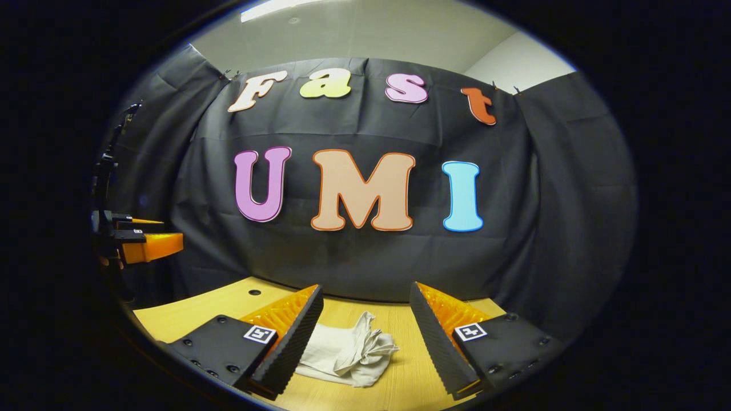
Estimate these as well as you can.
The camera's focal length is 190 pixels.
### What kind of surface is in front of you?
A light wooden tabletop

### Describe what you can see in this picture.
A crumpled whitish cloth lies on a wooden table between two open black and orange gripper jaws, with colourful letters spelling "Fast UMI" on a black fabric backdrop and another orange-tipped device at the left.

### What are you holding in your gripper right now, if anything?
Nothing, the jaws are open

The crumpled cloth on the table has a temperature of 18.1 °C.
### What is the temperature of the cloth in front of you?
The cloth's temperature is 18.1 °C.

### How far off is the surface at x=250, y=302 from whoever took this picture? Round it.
20 inches

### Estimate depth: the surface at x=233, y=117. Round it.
19 inches

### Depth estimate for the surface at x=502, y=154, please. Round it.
23 inches

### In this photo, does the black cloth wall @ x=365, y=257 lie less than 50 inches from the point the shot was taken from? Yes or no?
yes

